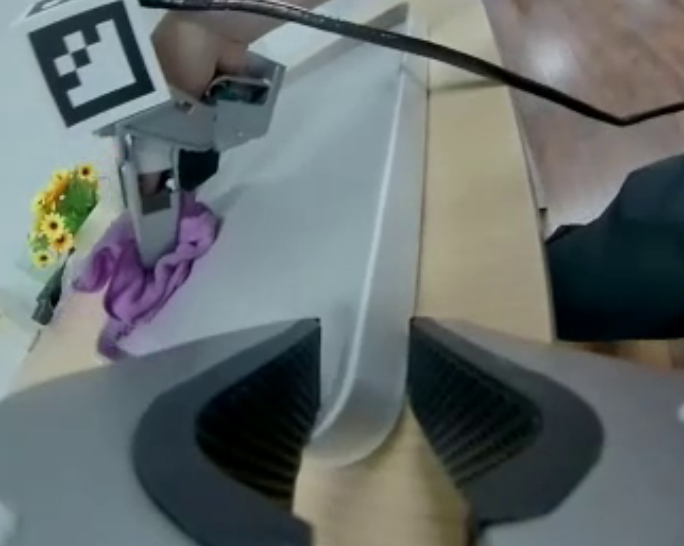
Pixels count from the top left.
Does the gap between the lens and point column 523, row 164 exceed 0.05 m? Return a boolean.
true
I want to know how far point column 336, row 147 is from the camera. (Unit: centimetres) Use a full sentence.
Seen from the camera, point column 336, row 147 lies at a depth of 21.5 cm.
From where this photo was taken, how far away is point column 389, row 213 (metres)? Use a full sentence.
The range from the camera to point column 389, row 213 is 0.126 m.
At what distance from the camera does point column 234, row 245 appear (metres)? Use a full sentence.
From where the picture was taken, point column 234, row 245 is about 0.224 m away.
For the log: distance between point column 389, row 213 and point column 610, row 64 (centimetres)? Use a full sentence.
The 3D distance between point column 389, row 213 and point column 610, row 64 comes to 154.4 cm.
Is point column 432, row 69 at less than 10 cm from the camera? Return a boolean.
false
